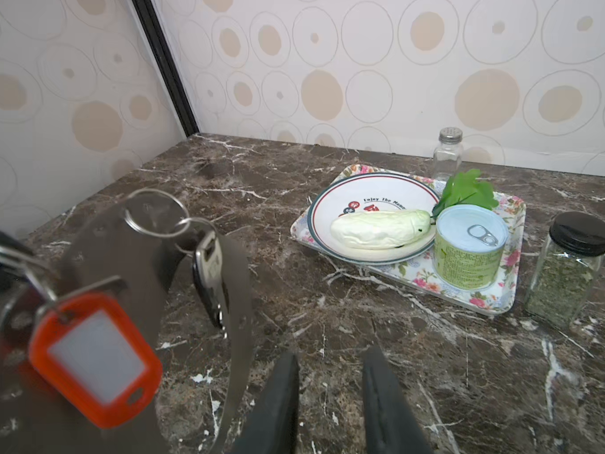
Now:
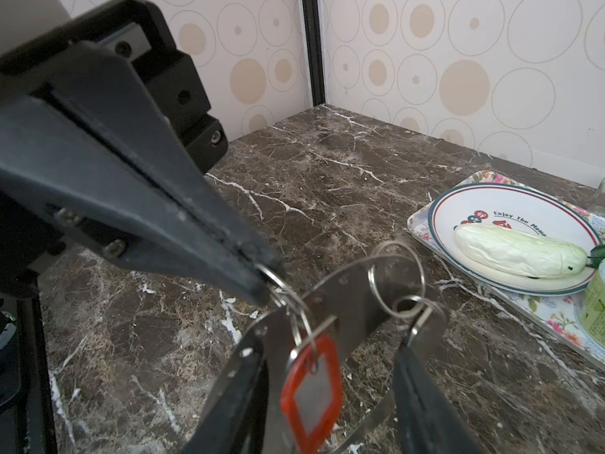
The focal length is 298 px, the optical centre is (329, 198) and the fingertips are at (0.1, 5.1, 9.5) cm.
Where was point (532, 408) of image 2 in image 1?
[411, 359]
